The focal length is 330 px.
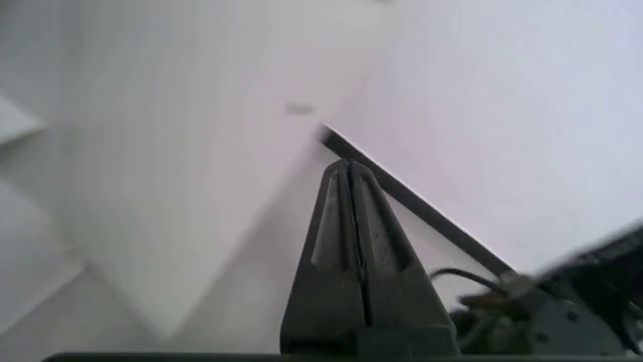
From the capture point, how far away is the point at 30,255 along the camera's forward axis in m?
0.435

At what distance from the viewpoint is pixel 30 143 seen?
0.353 m

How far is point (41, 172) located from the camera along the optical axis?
38.4cm

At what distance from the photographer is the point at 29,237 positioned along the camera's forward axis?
1.371ft

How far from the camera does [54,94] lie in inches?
13.52

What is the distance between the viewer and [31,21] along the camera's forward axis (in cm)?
29.5

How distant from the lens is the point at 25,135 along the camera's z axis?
13.46 inches

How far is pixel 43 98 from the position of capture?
338 mm
